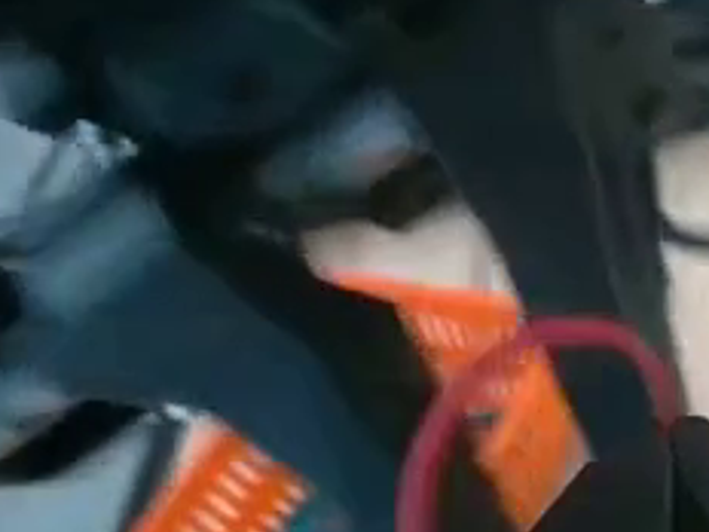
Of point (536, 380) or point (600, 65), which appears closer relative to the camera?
point (600, 65)

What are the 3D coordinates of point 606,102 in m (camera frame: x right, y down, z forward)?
(0.033, -0.021, 0.125)

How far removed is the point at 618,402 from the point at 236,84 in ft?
0.21

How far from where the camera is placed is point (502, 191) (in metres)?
0.12

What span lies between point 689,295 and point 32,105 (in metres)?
0.30

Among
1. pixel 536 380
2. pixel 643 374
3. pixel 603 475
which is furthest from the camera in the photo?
pixel 536 380

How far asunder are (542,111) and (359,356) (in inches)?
1.81

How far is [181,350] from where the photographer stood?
0.457 feet

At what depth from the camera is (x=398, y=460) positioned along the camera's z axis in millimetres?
131

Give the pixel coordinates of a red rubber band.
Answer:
[505,386]

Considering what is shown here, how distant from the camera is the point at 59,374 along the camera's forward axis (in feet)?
0.49

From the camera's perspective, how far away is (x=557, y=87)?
0.12m

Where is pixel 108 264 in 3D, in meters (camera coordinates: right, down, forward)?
(-0.031, 0.000, 0.142)

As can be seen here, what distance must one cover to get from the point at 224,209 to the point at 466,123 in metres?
0.04

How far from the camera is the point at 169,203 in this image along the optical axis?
143mm

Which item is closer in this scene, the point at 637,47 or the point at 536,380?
the point at 637,47

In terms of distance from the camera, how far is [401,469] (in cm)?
13.1

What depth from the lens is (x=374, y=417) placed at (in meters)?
0.14
